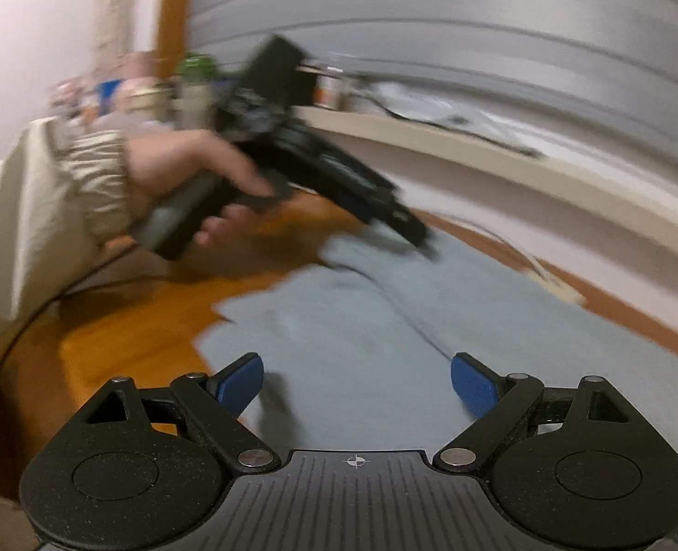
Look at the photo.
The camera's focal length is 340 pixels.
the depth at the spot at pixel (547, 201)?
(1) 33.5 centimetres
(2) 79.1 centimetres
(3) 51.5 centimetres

1

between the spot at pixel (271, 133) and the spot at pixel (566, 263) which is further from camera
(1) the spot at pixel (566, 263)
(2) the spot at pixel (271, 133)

1

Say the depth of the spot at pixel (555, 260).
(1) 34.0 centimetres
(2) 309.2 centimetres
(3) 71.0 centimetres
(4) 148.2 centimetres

1

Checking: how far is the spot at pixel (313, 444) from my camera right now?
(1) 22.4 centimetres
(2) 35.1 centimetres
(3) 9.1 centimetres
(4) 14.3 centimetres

4

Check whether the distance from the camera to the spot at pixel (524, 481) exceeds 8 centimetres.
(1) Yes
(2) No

2

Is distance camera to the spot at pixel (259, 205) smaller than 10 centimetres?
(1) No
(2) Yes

1

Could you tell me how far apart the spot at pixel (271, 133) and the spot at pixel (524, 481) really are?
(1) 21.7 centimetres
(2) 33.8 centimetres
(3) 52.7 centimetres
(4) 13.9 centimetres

1

